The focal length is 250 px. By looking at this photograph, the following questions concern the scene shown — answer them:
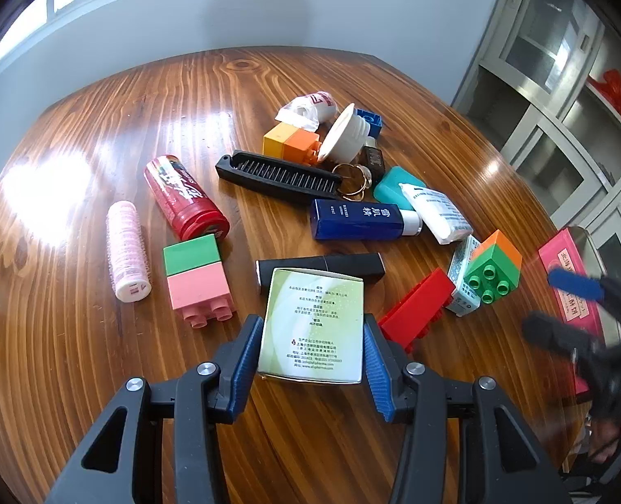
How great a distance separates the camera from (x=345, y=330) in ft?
0.339

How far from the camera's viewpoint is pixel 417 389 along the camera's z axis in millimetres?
65

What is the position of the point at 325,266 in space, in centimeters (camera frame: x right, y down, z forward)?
(0.9, 0.9, 15.3)

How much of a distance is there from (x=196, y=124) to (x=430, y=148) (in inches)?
11.88

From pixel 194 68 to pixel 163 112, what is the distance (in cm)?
20.5

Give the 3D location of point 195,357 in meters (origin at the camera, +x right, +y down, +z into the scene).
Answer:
(-0.068, 0.062, 0.129)

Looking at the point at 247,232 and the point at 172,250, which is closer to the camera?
the point at 172,250

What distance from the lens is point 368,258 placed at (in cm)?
16.3

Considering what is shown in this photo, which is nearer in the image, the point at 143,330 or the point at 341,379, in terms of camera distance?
the point at 341,379

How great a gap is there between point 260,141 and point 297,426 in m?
0.250

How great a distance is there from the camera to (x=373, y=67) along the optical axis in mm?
499

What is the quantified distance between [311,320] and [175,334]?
9.1 centimetres

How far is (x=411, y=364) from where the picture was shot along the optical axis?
0.076 m

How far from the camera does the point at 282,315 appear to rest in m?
0.104

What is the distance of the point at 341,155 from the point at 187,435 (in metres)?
0.211

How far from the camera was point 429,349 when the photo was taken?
15.4cm

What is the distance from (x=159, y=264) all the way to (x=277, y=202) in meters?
0.103

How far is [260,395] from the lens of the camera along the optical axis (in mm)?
124

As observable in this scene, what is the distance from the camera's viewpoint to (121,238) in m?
0.132

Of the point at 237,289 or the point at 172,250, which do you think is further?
the point at 237,289

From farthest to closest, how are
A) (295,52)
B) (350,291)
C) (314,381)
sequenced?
(295,52) → (350,291) → (314,381)

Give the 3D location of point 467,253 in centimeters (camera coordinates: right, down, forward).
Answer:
(12.6, 0.1, 17.4)

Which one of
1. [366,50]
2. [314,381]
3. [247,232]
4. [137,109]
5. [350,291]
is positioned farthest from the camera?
[366,50]
